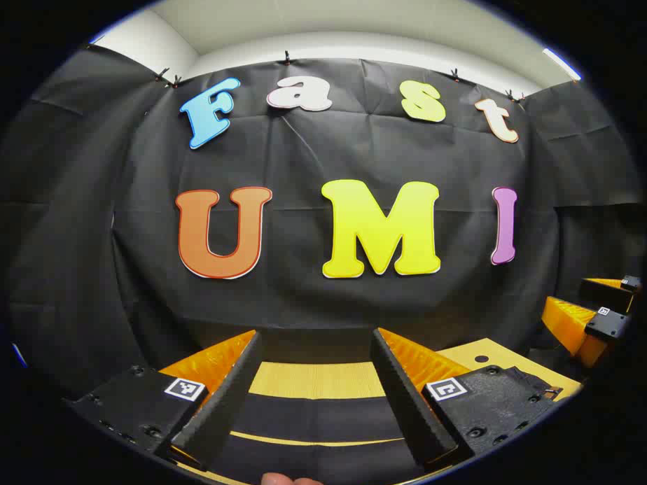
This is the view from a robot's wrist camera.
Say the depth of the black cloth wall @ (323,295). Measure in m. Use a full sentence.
In camera coordinates, the black cloth wall @ (323,295) has a depth of 0.589 m.
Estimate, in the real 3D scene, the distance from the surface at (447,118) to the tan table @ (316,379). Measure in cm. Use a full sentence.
In the real scene, the surface at (447,118) and the tan table @ (316,379) are separated by 101.2 cm, point to point.
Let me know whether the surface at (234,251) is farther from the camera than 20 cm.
Yep
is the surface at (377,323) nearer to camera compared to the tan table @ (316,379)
Nope
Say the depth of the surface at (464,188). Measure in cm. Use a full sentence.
The camera is separated from the surface at (464,188) by 55.8 cm.
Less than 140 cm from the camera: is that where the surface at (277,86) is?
Yep
